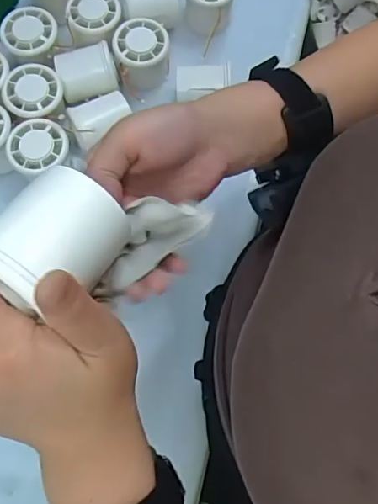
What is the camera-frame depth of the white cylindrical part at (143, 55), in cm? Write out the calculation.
Edge pixels: (140, 18), (140, 92)
Physical size parallel to the image plane ~ 7.8 cm
Size in pixels = 92 - 18 = 74 px
Focal length ~ 480 px
Depth = focal length * physical size / size in pixels = 480 * 7.8 / 74 = 50.6 cm
